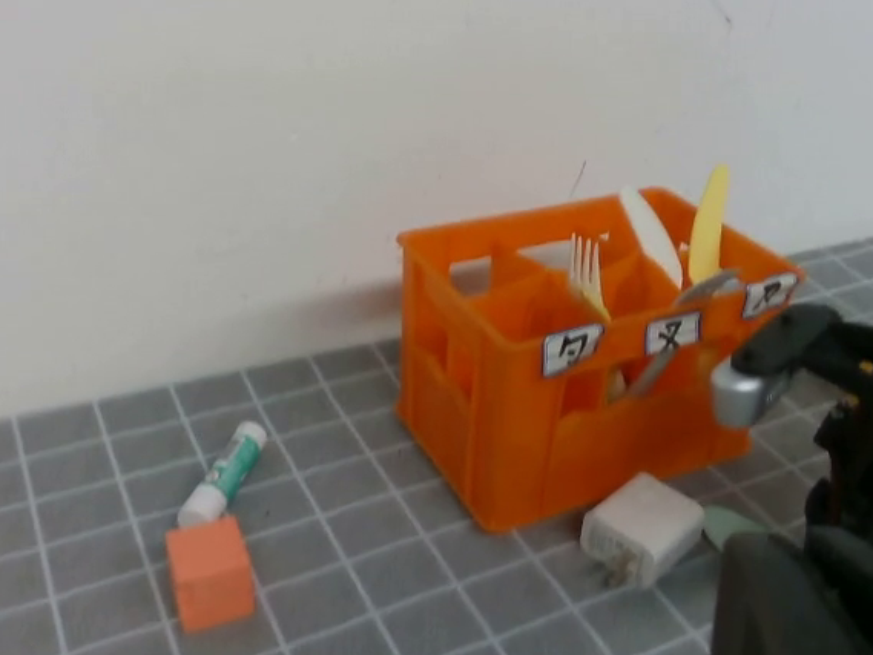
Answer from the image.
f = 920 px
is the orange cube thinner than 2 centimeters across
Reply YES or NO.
NO
